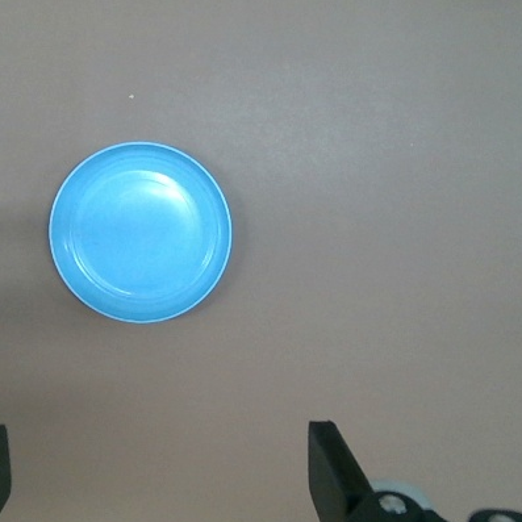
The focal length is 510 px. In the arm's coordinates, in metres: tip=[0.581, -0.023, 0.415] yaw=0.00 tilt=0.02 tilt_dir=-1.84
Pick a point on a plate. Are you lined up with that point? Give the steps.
Plate: at (141, 230)
Going straight down, the gripper lands at: (181, 250)
Offset right in the image ≈ -0.044 m
Offset up in the image ≈ 0.024 m
Image right, in the arm's axes = (cos(yaw), sin(yaw)) = (cos(0.00), sin(0.00)) = (1.000, 0.000)
Image up, in the arm's axes = (-sin(yaw), cos(yaw)) = (0.000, 1.000)
Move = offset right · image right + offset up · image up = -0.044 · (1.000, 0.000) + 0.024 · (0.000, 1.000) = (-0.044, 0.024) m
Goal = tip + move = (0.581, -0.023) + (-0.044, 0.024) = (0.537, 0.001) m
Length of the move = √((-0.044)² + 0.024²) = 0.050 m
Lined up (within 0.02 m)? 0.050 ≥ 0.02, so no
